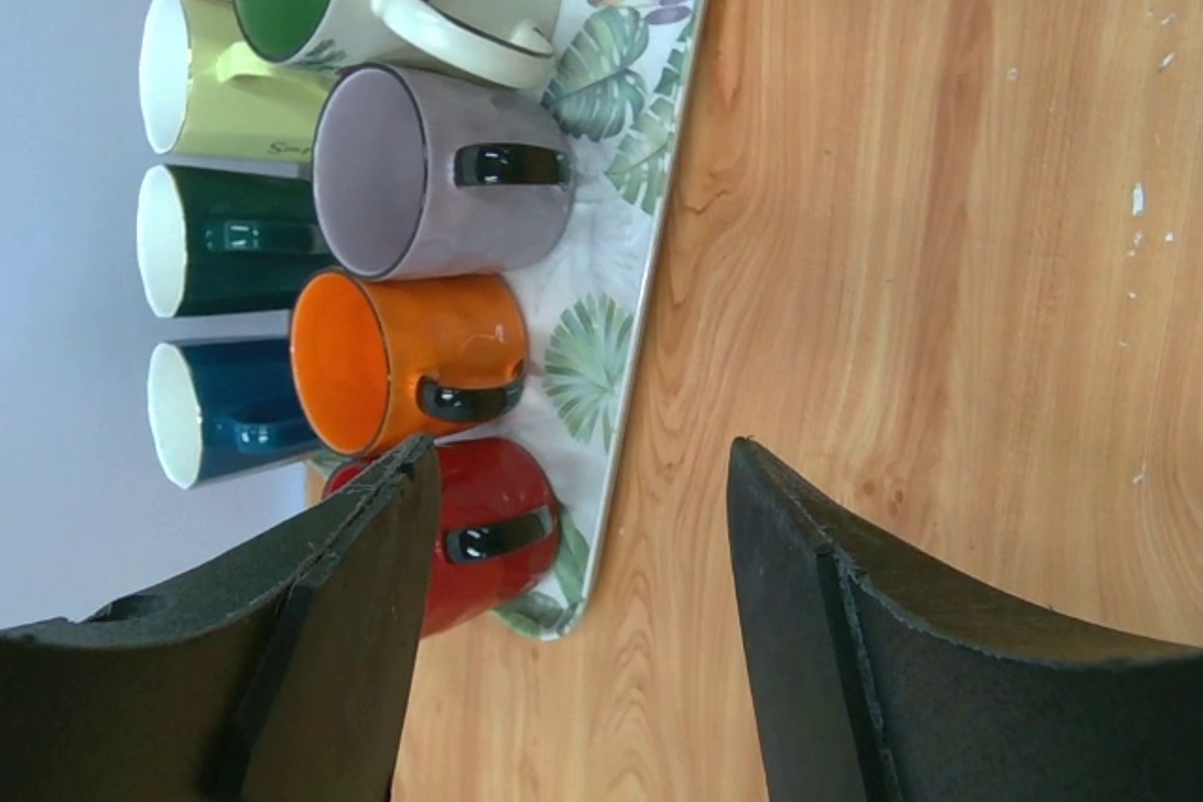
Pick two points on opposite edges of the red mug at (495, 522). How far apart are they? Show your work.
Physical span ≈ 7.9 cm
Edges: (488, 607), (502, 440)
Span in the image = sqrt((502 - 488)^2 + (607 - 440)^2) = 168 px
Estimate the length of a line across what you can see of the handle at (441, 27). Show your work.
Physical span ≈ 7.2 cm
Edges: (371, 3), (552, 66)
Span in the image = sqrt((552 - 371)^2 + (66 - 3)^2) = 192 px
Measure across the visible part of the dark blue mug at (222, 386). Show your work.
Physical span ≈ 7.3 cm
Edges: (211, 341), (245, 471)
Span in the image = sqrt((245 - 211)^2 + (471 - 341)^2) = 134 px
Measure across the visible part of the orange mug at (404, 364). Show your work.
Physical span ≈ 11.4 cm
Edges: (292, 360), (525, 369)
Span in the image = sqrt((525 - 292)^2 + (369 - 360)^2) = 233 px
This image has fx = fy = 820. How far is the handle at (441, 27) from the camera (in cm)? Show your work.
Distance = focal length * physical span / span in the image = 820 * 7.2 / 192 = 30.8 cm
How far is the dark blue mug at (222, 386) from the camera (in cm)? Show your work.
Distance = focal length * physical span / span in the image = 820 * 7.3 / 134 = 44.7 cm
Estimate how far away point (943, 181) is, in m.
0.27
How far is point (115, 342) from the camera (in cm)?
52.0
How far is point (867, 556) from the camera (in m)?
0.09
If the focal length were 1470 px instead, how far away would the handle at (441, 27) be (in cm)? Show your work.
Distance = focal length * physical span / span in the image = 1470 * 7.2 / 192 = 55.1 cm
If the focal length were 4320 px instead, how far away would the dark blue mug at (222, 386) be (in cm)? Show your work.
Distance = focal length * physical span / span in the image = 4320 * 7.3 / 134 = 235.3 cm
